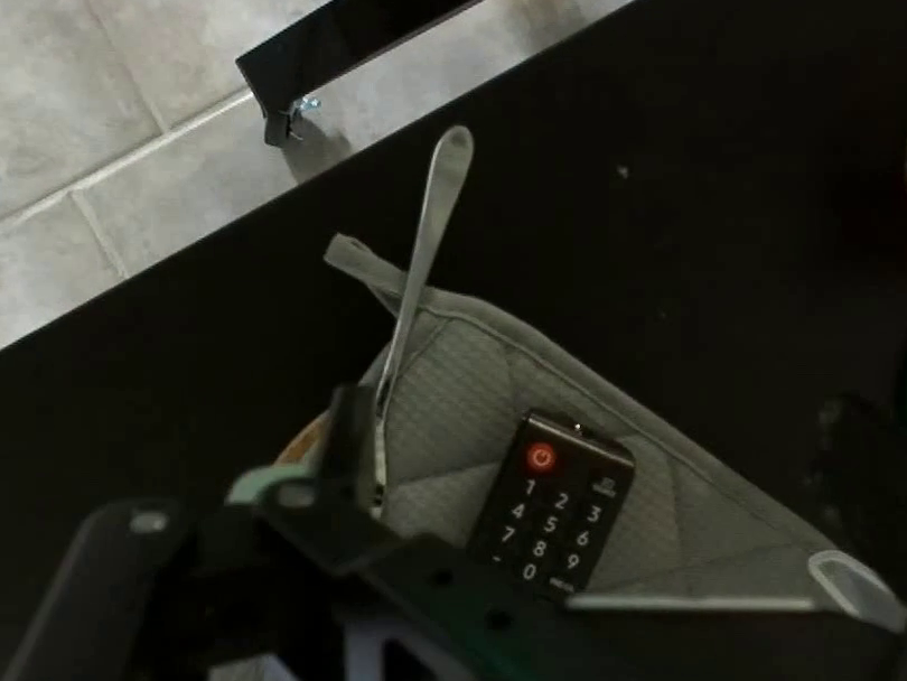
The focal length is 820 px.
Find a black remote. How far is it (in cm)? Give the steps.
Location: (567, 472)
Opposite edges: (495, 481), (608, 531)
Apparent size = sqrt((608 - 495)**2 + (531 - 481)**2) = 124 px
True size ~ 4.1 cm
Distance from the camera = focal length * true size / apparent size = 820 * 4.1 / 124 = 27.1 cm
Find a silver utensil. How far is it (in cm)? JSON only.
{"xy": [452, 155], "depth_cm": 29.6}
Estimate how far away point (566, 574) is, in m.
0.27
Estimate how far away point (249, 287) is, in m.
0.29
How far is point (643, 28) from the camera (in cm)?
30.4
